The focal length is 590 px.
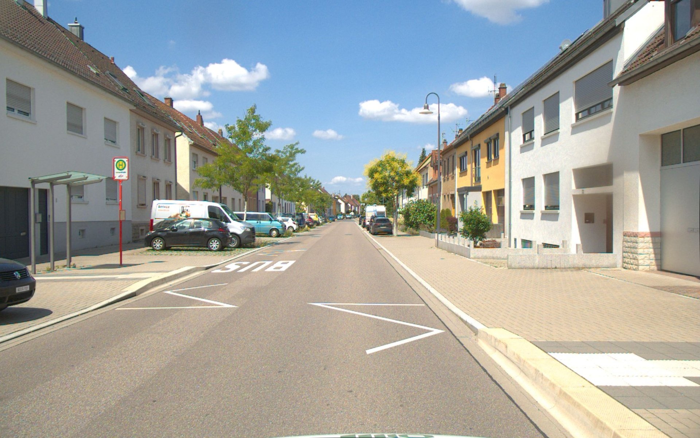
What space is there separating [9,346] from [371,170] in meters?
37.6

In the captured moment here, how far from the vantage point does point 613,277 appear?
13658 mm

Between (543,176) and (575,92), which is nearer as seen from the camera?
(575,92)

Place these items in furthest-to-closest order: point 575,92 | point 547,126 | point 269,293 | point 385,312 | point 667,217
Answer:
point 547,126 → point 575,92 → point 667,217 → point 269,293 → point 385,312

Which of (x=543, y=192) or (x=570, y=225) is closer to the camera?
(x=570, y=225)

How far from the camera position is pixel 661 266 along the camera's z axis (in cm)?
1549

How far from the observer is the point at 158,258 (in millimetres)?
23009

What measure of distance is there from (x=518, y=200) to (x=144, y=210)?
2144 centimetres

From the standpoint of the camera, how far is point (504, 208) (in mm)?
30283

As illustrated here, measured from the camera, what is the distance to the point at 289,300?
11034 mm

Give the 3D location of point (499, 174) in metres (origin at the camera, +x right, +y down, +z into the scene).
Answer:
(7.74, -2.10, 31.66)

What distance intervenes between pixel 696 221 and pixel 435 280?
6.27m

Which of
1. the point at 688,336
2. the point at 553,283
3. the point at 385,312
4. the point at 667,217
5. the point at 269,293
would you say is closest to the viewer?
the point at 688,336

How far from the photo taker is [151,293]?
1283 cm

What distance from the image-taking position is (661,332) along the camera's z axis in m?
7.30

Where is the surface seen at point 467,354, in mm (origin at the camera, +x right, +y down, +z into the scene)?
(1307, 1539, 6846)

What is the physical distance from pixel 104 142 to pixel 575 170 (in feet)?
72.3

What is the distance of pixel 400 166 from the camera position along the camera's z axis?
44.3 meters

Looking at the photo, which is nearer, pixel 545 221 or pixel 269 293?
pixel 269 293

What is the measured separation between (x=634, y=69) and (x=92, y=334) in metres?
14.0

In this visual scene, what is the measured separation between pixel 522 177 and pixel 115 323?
2172 centimetres

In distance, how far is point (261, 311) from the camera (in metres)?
9.74

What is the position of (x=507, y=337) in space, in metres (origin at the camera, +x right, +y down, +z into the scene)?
(1.81, 1.38, 7.00)
